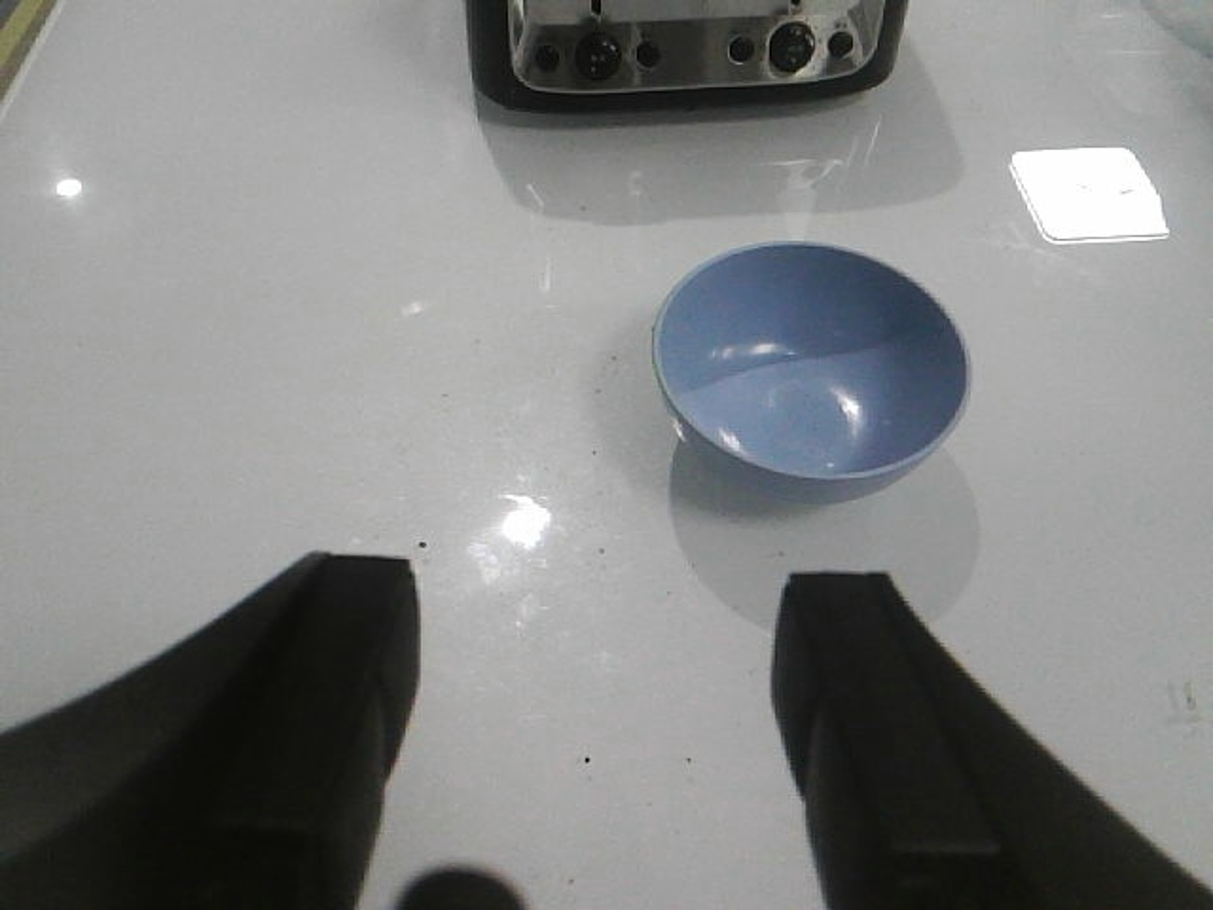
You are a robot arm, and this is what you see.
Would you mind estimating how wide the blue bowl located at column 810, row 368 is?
Something like 13.1 cm.
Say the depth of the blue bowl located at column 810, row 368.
Looks like 45.6 cm.
